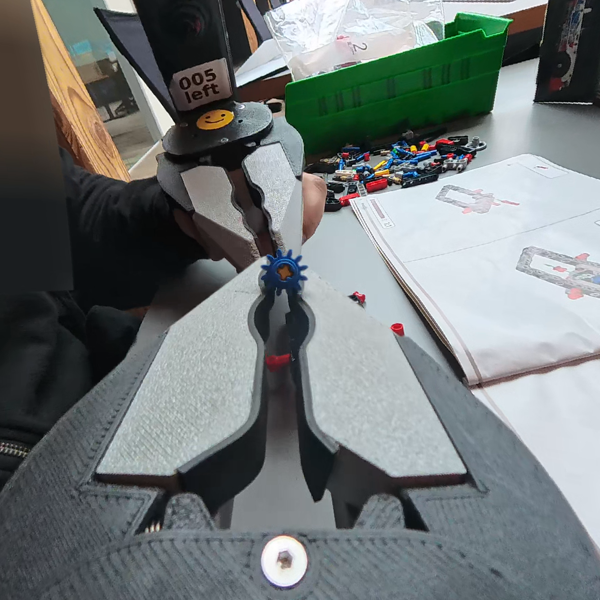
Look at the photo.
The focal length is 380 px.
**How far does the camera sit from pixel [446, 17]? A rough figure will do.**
Depth: 0.83 m.

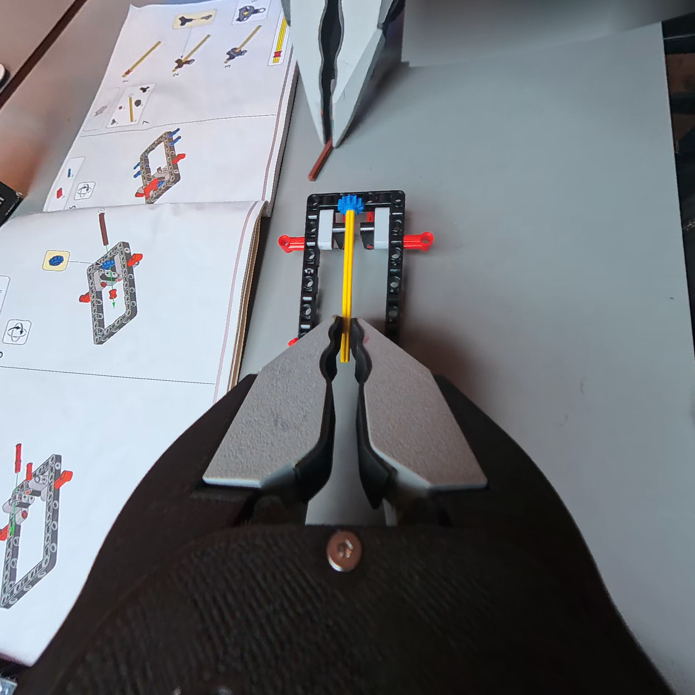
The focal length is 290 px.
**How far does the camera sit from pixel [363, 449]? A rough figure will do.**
Depth: 0.07 m.

